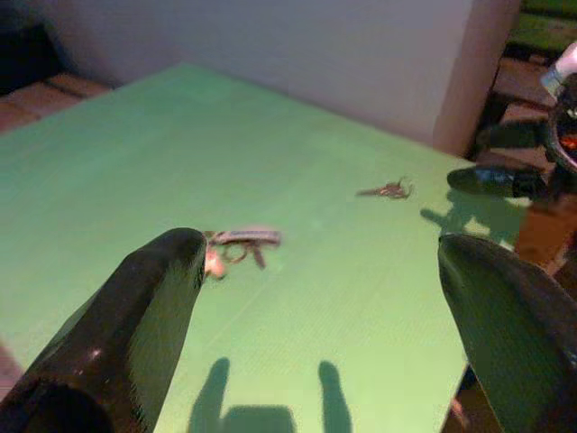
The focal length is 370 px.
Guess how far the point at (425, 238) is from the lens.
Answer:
approx. 359 millimeters
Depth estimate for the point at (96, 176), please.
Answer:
approx. 419 millimeters
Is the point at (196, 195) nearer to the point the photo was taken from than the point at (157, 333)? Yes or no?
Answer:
no
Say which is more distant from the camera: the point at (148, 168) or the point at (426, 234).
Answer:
the point at (148, 168)
